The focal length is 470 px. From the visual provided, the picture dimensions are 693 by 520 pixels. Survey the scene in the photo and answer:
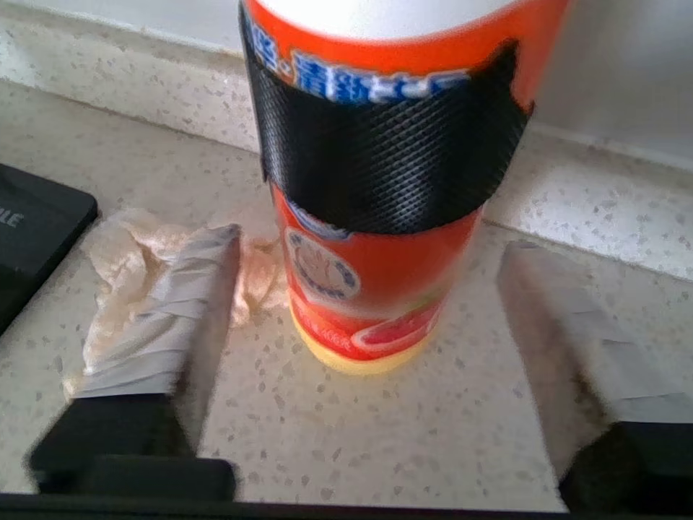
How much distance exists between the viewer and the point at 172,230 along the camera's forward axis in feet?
0.630

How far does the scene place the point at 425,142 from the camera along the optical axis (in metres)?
0.080

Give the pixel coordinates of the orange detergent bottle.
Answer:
(382, 145)

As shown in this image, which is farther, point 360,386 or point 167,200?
point 167,200

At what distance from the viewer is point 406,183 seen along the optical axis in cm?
8.6

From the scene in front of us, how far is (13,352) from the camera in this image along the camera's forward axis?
0.567 feet

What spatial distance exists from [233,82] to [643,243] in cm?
18.7

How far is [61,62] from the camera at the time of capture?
234 mm

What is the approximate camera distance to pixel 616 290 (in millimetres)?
196

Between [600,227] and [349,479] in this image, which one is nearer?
[349,479]

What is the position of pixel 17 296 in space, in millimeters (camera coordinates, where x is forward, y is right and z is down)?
(181, -132, 15)

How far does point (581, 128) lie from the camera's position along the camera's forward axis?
19.2 cm

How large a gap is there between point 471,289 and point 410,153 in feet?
0.401

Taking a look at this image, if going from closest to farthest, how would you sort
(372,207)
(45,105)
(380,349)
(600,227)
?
1. (372,207)
2. (380,349)
3. (600,227)
4. (45,105)

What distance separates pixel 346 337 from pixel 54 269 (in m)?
0.136

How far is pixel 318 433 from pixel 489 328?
0.076 m

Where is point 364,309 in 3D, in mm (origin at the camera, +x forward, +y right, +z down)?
(126, 5, 13)

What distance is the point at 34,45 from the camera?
0.231 m
